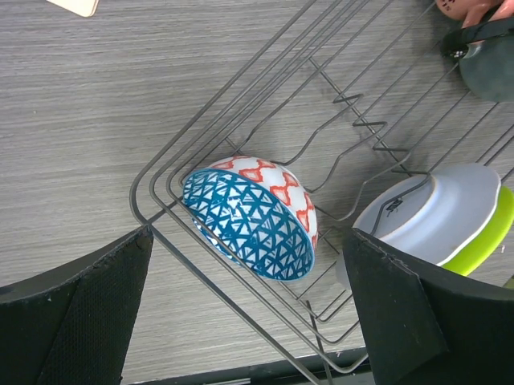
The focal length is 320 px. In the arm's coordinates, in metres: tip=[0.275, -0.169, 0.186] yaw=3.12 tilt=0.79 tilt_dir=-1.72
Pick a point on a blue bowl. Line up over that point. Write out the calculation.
Blue bowl: at (257, 216)
Where the gripper would land: (232, 200)
Offset right in the image ≈ 0.022 m
Offset up in the image ≈ -0.016 m
Image right, in the arm's axes = (cos(yaw), sin(yaw)) = (cos(3.12), sin(3.12)) = (-1.000, 0.022)
Image up, in the arm's axes = (-sin(yaw), cos(yaw)) = (-0.022, -1.000)
Move = offset right * image right + offset up * image up = 0.022 * (-1.000, 0.022) + (-0.016) * (-0.022, -1.000) = (-0.022, 0.016) m
Goal = tip + move = (0.275, -0.169) + (-0.022, 0.016) = (0.253, -0.153) m
Length of the move = sqrt((-0.022)^2 + 0.016^2) = 0.027 m
Lined up already (within 0.02 m)? 0.027 >= 0.02, so no
